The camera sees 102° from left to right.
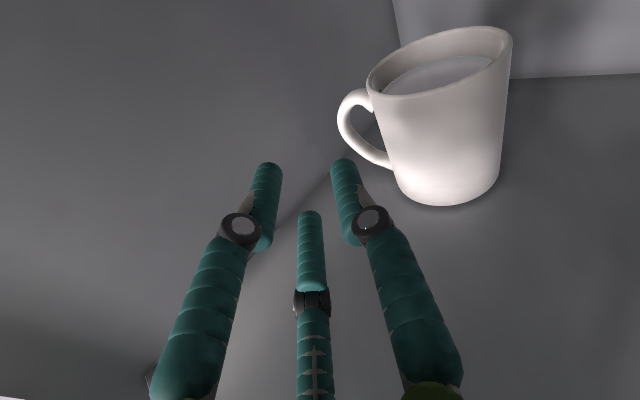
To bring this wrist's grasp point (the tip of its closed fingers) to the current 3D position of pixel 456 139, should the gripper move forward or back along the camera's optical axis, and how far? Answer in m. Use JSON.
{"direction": "forward", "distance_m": 0.019}

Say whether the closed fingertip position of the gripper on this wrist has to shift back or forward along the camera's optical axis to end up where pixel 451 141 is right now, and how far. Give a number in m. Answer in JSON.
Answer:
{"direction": "forward", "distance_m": 0.020}

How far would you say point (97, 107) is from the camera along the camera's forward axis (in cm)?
14.5

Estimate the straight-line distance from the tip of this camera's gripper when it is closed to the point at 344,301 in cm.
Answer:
8.7

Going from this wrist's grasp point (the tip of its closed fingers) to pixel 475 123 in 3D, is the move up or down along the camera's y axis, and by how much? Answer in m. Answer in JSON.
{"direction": "up", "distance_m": 0.043}

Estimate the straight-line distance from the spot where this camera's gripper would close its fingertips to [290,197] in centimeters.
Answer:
13.1

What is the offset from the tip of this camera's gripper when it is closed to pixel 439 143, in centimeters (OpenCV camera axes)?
(7.6, -3.4, 2.2)

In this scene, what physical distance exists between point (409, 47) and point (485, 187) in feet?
0.368

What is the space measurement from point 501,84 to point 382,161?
0.331 feet

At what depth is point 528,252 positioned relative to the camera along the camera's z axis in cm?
15.2

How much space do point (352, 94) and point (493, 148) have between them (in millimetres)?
100

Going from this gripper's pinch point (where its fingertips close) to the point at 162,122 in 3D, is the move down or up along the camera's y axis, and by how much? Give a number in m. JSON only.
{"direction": "up", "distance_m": 0.051}

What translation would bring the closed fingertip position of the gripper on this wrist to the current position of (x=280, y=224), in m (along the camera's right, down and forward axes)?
(-0.033, 0.023, 0.129)

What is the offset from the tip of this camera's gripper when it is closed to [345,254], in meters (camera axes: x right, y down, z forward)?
(0.026, 0.042, 0.073)

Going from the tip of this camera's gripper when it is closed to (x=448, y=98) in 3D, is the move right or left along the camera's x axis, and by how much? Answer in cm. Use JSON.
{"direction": "right", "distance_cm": 7.1}

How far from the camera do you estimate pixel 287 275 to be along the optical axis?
21.3 cm

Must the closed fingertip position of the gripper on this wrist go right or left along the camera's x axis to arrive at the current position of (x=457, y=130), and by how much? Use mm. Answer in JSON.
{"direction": "right", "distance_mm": 83}

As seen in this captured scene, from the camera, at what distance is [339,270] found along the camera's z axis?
196 millimetres

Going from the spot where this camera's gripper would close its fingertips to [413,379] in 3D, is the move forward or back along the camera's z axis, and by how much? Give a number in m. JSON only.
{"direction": "back", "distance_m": 0.076}

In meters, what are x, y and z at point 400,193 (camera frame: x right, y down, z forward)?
(0.069, -0.006, 0.222)
